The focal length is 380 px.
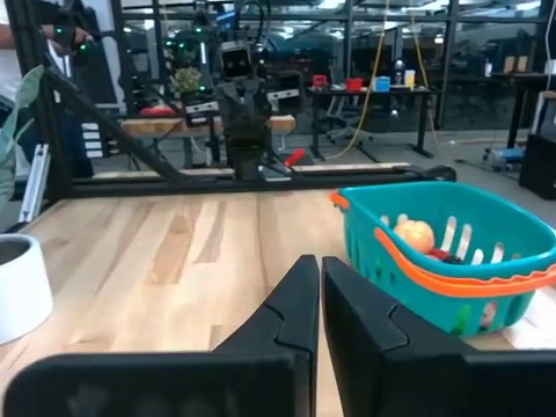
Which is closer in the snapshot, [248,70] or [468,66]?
[248,70]

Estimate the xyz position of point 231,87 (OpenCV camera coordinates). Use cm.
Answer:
(-7.0, -18.2, 56.9)

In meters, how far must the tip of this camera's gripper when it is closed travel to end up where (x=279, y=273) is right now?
0.360

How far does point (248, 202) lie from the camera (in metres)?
0.709

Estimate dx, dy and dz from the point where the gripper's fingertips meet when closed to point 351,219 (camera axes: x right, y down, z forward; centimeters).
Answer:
(6.8, -0.6, 31.2)

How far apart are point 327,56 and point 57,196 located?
14.602ft

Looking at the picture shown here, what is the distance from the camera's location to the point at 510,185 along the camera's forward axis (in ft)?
11.351

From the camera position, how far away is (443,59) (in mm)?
4706

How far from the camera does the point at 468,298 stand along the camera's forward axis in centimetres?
30.1

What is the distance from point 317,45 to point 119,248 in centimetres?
461.6

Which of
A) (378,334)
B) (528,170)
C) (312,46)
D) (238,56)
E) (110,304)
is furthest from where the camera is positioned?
(312,46)

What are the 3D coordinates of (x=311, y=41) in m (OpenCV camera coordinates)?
(0.409, -2.056, 4.596)

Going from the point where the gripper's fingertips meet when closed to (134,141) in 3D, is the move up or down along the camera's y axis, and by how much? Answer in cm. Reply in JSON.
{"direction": "up", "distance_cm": 14.3}

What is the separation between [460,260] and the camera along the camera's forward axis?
0.437 metres

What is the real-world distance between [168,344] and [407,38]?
200.22 inches

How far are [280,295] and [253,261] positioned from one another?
0.418m

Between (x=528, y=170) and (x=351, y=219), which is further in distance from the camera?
(x=528, y=170)

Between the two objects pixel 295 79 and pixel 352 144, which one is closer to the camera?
pixel 295 79

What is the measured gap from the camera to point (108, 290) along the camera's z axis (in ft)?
1.430

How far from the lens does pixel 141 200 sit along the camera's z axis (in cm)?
72.4

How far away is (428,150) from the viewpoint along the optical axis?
4.830 meters

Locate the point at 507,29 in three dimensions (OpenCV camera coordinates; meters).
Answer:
(2.888, -2.247, 4.567)

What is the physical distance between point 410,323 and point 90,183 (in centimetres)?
82.6

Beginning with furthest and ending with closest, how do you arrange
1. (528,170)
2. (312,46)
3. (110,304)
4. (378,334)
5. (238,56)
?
(312,46), (528,170), (238,56), (110,304), (378,334)

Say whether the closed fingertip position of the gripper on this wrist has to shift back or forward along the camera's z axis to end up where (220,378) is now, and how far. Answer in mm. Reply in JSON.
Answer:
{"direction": "back", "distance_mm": 73}

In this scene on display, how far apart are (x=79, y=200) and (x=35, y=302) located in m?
0.398

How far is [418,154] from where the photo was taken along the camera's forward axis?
468.2cm
